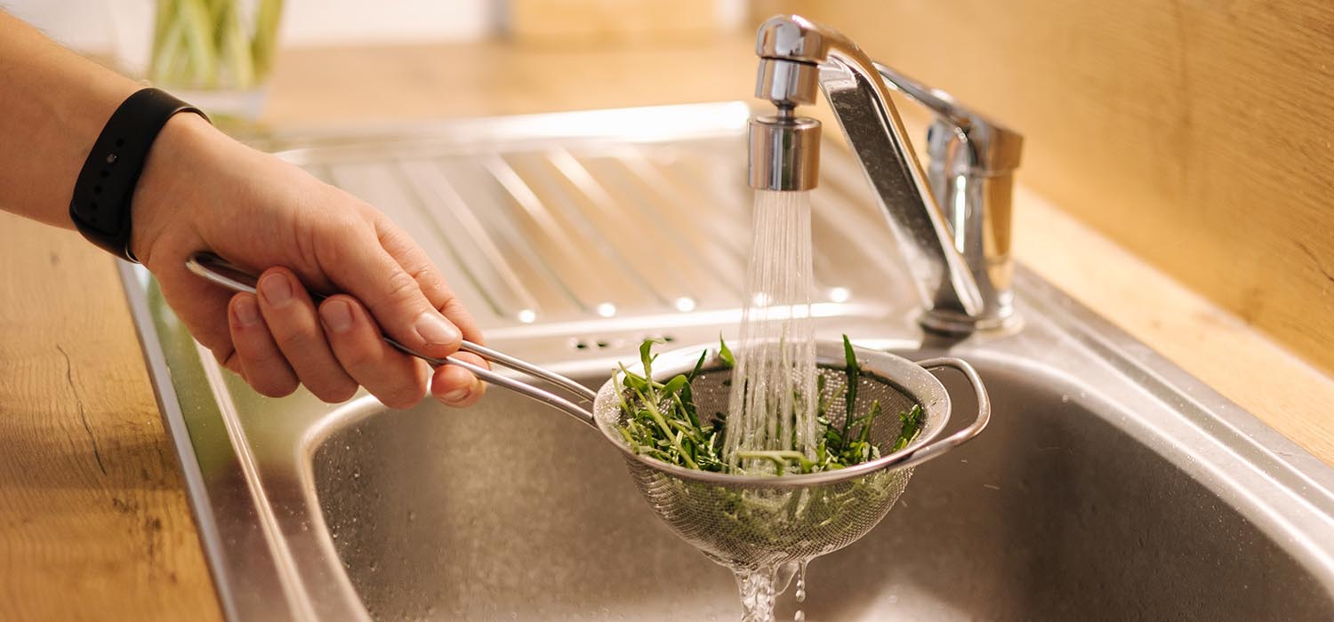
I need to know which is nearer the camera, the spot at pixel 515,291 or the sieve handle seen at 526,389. the sieve handle seen at 526,389
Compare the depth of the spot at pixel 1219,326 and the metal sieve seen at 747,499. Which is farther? the spot at pixel 1219,326
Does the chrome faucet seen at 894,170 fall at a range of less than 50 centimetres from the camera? nope
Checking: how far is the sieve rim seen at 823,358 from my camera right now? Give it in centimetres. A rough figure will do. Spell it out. seventy-seven centimetres
